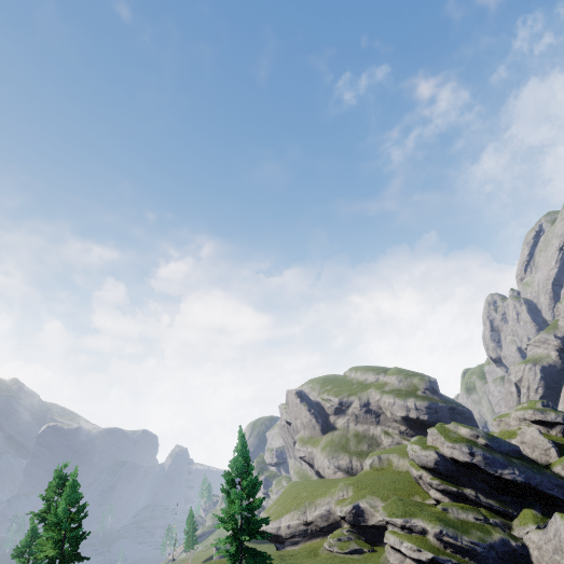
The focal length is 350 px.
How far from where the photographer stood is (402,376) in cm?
7909

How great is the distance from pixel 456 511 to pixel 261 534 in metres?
28.9

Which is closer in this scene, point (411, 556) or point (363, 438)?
point (411, 556)

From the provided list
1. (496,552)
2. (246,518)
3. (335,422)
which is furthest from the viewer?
(335,422)

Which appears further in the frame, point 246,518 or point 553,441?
point 553,441

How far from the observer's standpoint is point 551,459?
4472 centimetres

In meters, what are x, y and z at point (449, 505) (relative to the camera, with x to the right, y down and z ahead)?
(21.05, 28.74, 41.98)

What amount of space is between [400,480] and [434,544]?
46.8 feet

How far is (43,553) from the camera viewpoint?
27.6m

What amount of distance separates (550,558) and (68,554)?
159 ft

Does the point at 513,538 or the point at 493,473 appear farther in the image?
the point at 493,473

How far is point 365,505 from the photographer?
158 feet

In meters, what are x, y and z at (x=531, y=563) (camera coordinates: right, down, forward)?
(27.37, 31.45, 36.32)

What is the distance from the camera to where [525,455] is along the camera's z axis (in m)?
46.5

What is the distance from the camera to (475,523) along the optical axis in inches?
1561

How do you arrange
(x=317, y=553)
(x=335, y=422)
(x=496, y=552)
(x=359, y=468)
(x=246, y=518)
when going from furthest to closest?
(x=335, y=422)
(x=359, y=468)
(x=317, y=553)
(x=496, y=552)
(x=246, y=518)

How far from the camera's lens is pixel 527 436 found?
48.1 metres

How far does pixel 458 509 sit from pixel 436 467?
532cm

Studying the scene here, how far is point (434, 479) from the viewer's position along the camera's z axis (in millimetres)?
45519

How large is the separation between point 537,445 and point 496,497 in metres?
9.87

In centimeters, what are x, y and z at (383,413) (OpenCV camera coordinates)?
(2197, 2965, 7360)

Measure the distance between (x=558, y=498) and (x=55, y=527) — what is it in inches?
2160

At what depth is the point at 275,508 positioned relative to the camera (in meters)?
58.3
